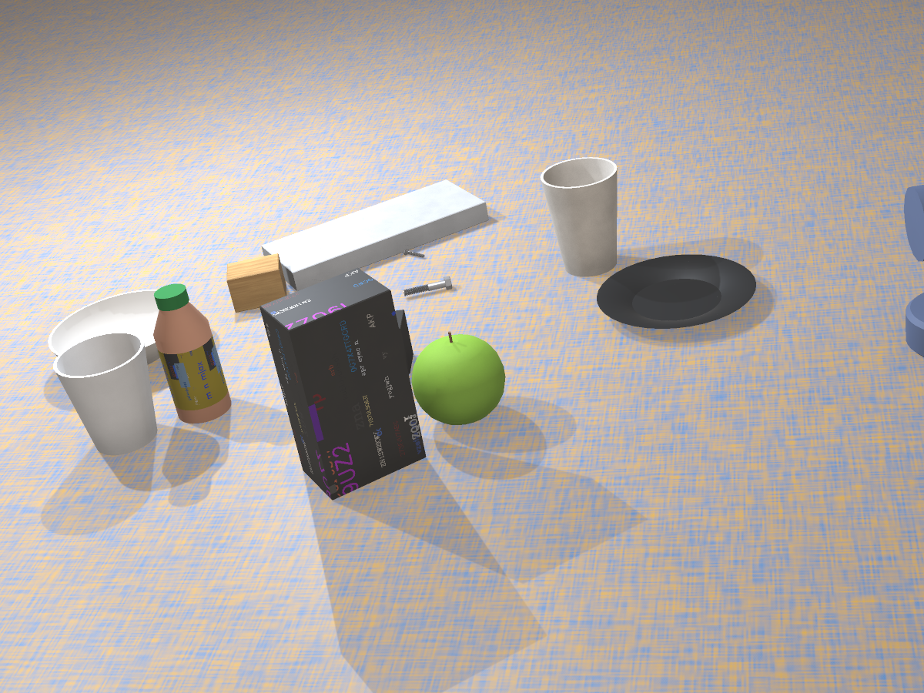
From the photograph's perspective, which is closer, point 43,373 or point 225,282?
point 43,373

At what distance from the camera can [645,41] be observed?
212.3 cm

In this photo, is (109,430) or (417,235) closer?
(109,430)

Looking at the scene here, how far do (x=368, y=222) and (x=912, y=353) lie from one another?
662 mm

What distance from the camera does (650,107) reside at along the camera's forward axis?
1.869 meters

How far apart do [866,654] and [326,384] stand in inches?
18.37

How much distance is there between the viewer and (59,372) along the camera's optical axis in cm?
125.8

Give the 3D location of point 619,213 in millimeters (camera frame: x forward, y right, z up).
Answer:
(1584, 180, 152)

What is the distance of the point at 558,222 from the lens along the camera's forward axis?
1.434m

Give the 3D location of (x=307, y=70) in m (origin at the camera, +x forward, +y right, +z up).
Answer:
(2.284, -0.254, 0.455)

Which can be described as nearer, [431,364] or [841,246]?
[431,364]

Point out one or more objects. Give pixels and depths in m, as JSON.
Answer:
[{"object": "bolt", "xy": [430, 286], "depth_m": 1.480}, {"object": "cup", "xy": [584, 213], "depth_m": 1.413}]

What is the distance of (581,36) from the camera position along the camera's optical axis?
219.8cm

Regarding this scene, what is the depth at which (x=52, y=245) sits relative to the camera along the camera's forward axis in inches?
70.44

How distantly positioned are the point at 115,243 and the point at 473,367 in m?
0.733

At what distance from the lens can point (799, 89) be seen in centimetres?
183.4

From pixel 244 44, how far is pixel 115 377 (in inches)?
53.92

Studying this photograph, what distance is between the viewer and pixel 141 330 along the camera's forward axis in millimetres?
1507
